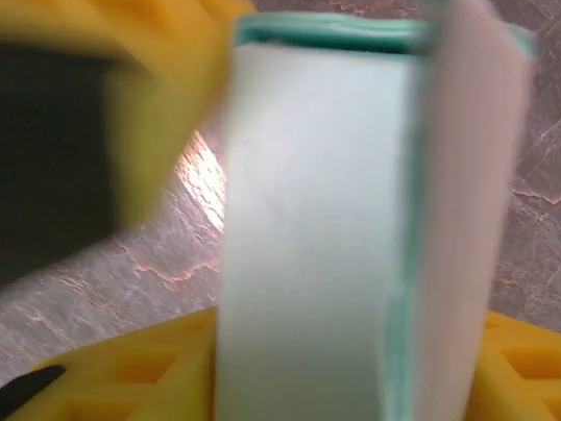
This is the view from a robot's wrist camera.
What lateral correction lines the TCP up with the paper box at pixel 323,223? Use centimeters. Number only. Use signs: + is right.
-0.2

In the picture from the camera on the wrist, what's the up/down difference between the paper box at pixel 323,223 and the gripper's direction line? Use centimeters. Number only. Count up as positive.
4.1

